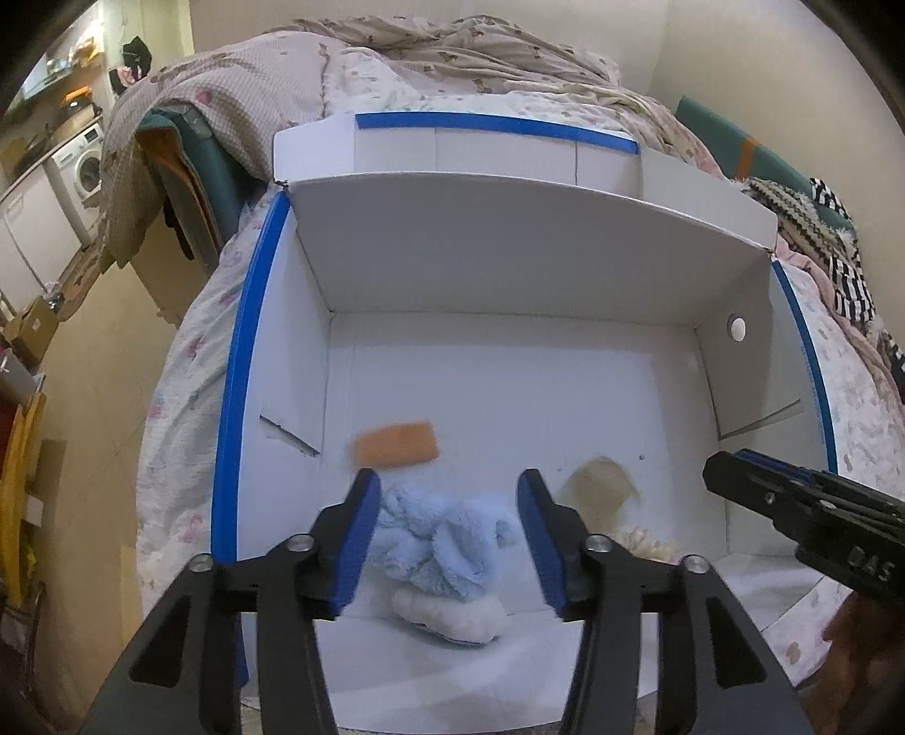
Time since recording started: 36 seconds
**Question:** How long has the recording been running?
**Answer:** 36 seconds

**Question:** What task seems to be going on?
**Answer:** Picking up objects from a box

**Question:** From this vantage point, how far off is the orange rectangular sponge block at 396,445?
**Answer:** 0.214 meters

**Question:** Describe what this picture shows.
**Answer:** A gripper's black fingers reach over an open white cardboard box with blue edges, which sits on a bed and holds a fluffy light-blue item, an orange block and a few pale objects.

**Question:** Next: overall length of the orange rectangular sponge block at 396,445.
**Answer:** 0.056 meters

**Question:** Quick check: width of the orange rectangular sponge block at 396,445?
**Answer:** 0.029 meters

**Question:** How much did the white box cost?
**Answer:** I can't tell its price from the photo.

